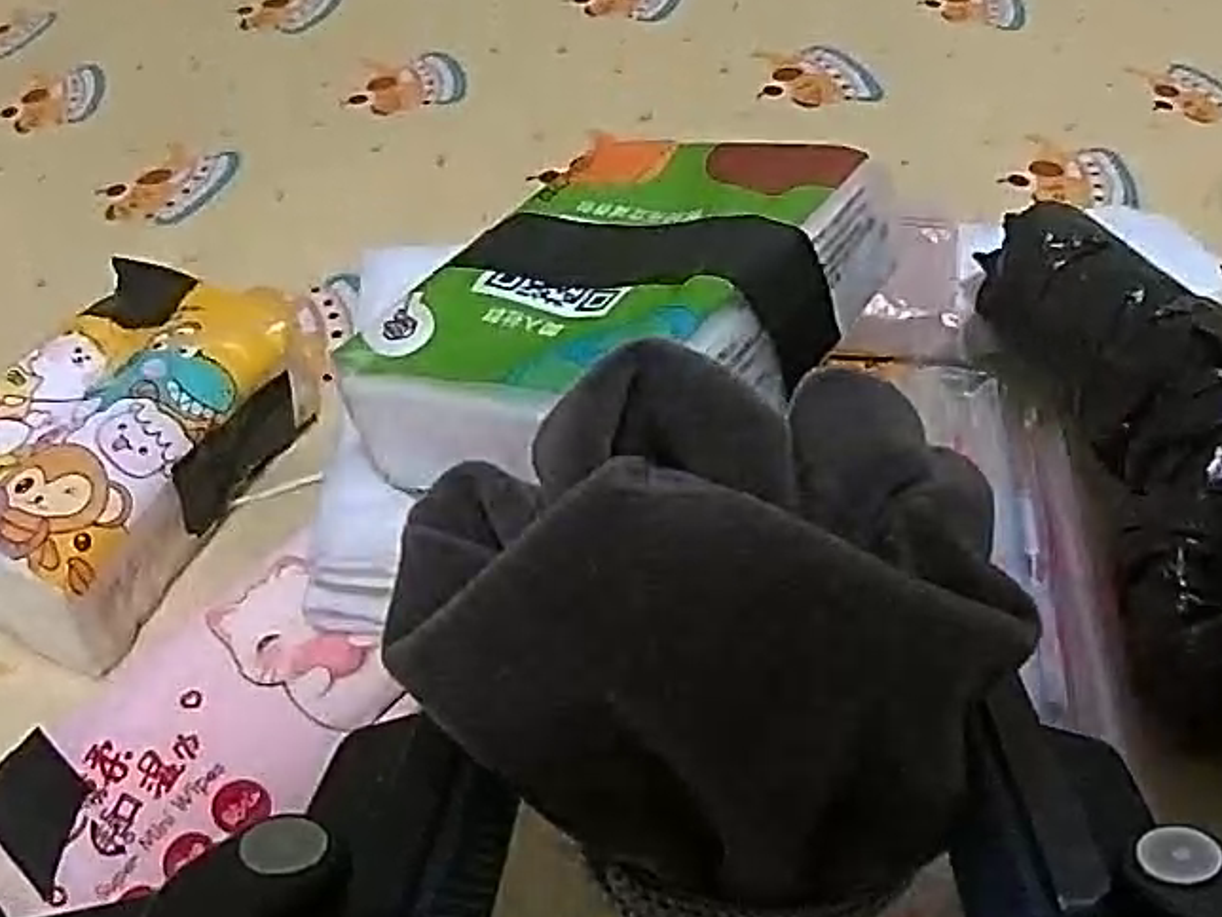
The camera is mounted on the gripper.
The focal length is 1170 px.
Input: Sharing only one half of the picture, left or right, which half would mostly show the pink wipes pack near (194, 747)? Answer in JSON.
Output: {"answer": "left"}
Input: Should the camera swing right or left to carry the cartoon tissue pack near (99, 481) away from the centre of the view? Answer in JSON.
Output: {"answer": "right"}
Input: Suppose the right side of the image were blacked out. Would the cartoon tissue pack near (99, 481) be hidden? Answer in JSON.
Output: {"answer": "no"}
